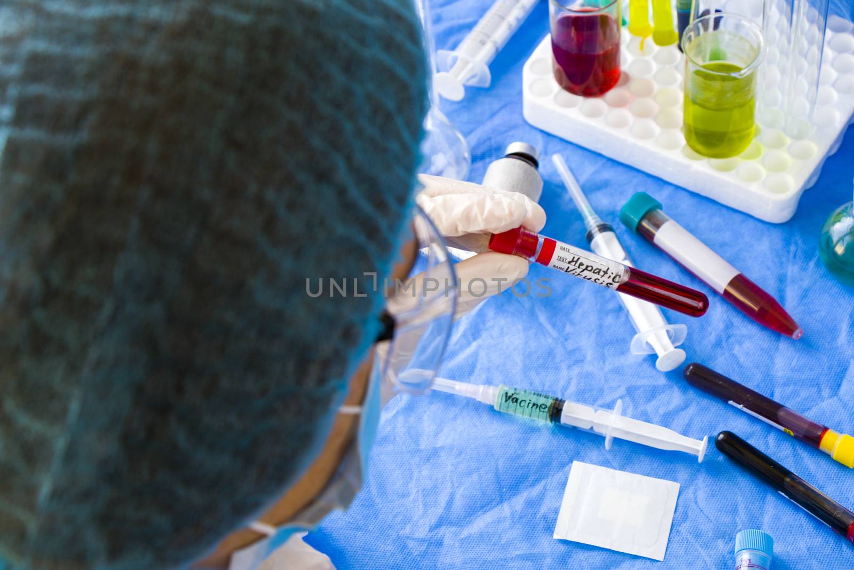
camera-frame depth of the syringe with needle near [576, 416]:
55.7 centimetres.
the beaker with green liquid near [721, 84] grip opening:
3.7 centimetres.
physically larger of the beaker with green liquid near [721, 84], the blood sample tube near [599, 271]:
The blood sample tube.
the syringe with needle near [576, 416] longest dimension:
14.0 centimetres.
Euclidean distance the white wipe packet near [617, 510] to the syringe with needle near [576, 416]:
5.0 centimetres.
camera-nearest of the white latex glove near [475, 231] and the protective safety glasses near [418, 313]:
The protective safety glasses.
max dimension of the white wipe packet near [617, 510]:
5.4 centimetres.
